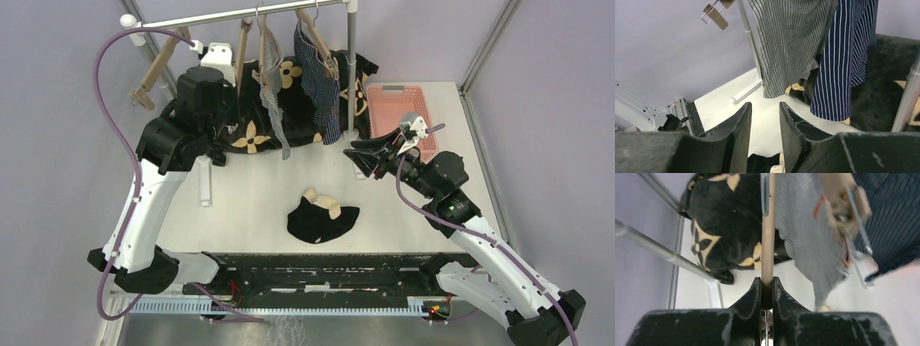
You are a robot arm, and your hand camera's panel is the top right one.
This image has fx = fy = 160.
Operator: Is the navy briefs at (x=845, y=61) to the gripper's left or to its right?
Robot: Right
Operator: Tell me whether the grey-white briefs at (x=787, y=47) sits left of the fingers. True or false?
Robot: False
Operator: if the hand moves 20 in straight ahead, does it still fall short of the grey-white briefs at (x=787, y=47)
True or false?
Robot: False
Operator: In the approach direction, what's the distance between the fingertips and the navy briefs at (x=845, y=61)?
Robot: 8.9 cm
